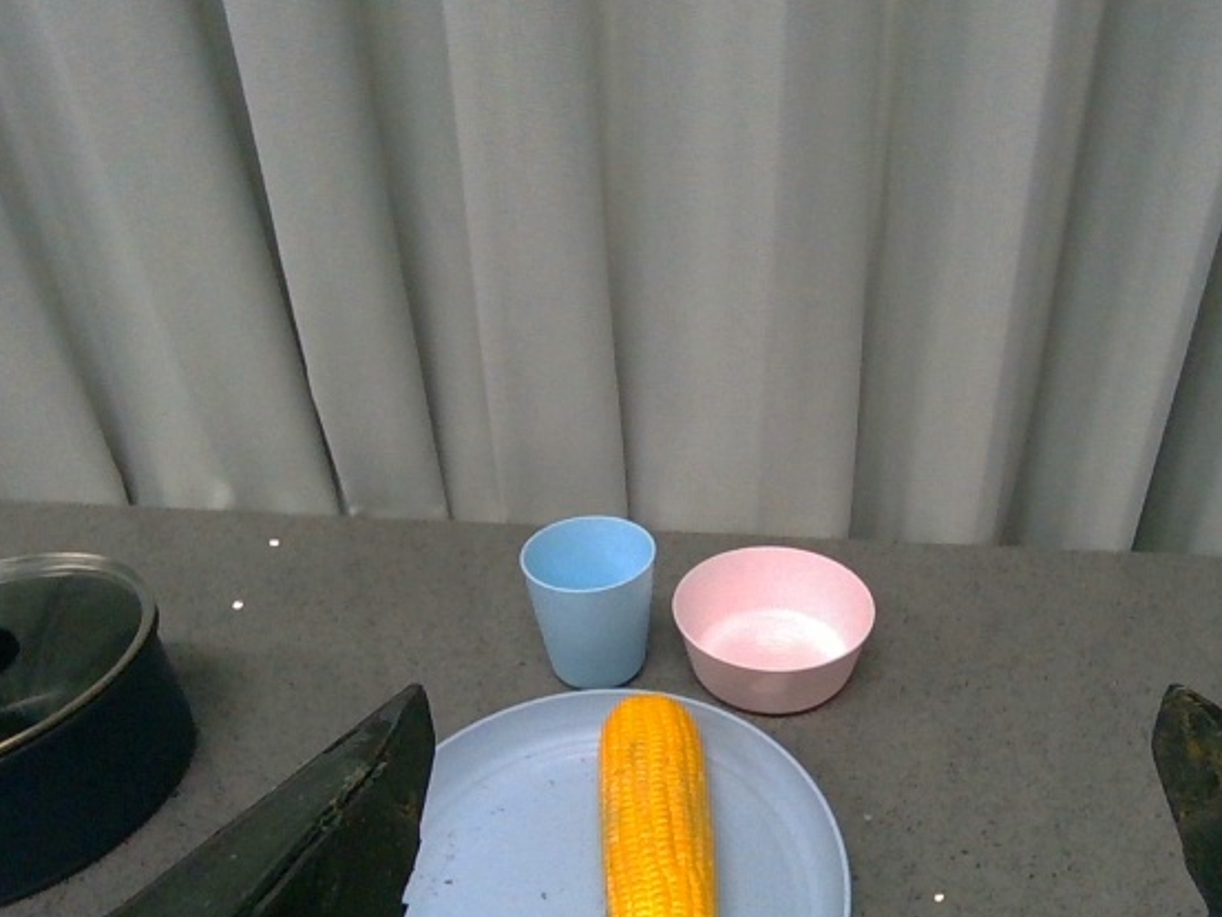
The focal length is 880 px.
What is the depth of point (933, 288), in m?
0.590
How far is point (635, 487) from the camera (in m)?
0.690
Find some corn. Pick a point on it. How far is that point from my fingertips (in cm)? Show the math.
Where the fingertips would meet: pixel (773, 707), depth: about 10.0 cm
Corn: pixel (655, 818), depth: about 38.8 cm
Forward = object depth - fingertip depth = 38.8 - 10.0 = 28.8 cm
Right of the fingertips: about -2.9 cm
Down from the fingertips: about 11.4 cm
Total distance = sqrt(forward^2 + right^2 + down^2) = sqrt(28.8^2 + (-2.9)^2 + 11.4^2) = 31.1 cm
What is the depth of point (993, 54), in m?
0.505
